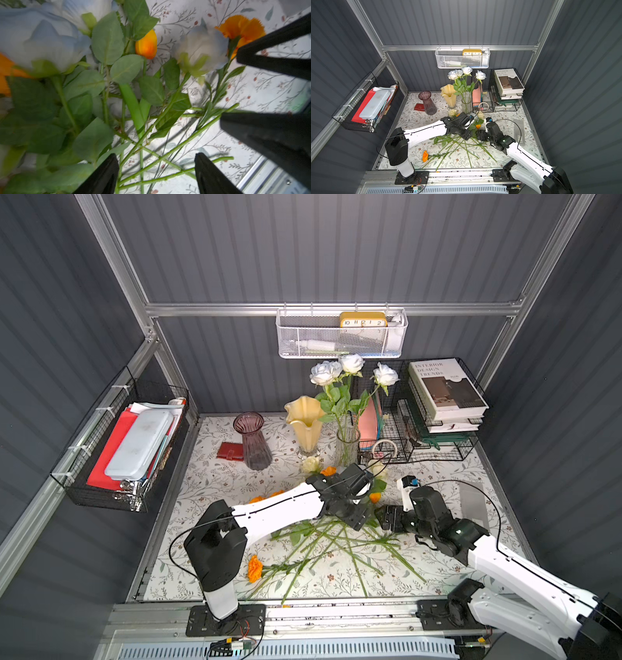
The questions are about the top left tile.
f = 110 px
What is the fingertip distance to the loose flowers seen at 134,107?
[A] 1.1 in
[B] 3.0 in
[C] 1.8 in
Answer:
B
